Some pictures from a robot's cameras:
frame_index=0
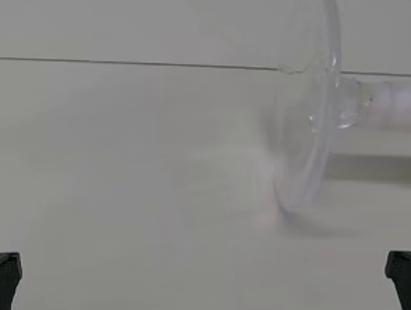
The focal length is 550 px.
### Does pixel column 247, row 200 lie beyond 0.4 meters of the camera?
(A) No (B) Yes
A

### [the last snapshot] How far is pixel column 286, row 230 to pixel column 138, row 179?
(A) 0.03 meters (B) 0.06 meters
B

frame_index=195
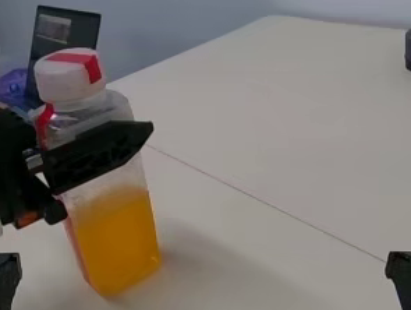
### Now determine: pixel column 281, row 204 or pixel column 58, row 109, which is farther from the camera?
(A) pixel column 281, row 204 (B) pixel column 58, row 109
A

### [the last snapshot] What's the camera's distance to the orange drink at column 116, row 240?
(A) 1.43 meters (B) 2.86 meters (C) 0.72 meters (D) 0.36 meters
D

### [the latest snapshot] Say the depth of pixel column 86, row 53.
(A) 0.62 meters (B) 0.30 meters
B

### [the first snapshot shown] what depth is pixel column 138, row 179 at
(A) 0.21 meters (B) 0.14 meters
A

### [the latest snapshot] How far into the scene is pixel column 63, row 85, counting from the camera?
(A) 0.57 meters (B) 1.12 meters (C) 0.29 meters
C

